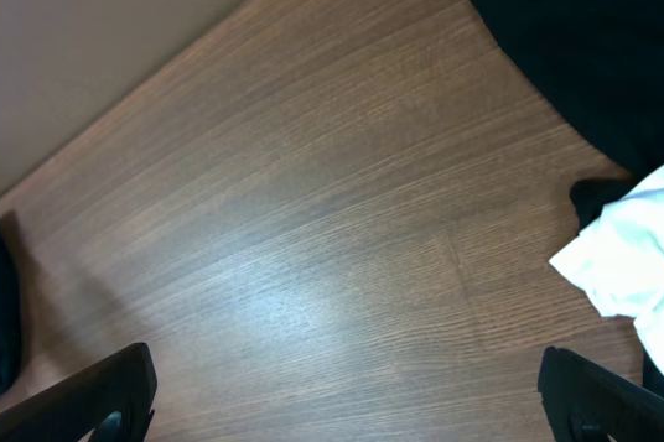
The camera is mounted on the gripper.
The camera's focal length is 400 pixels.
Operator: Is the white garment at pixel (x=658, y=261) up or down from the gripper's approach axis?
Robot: Down.
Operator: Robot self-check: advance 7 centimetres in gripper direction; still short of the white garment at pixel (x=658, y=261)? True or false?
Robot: True.
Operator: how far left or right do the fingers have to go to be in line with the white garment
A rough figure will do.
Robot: 18 centimetres right.
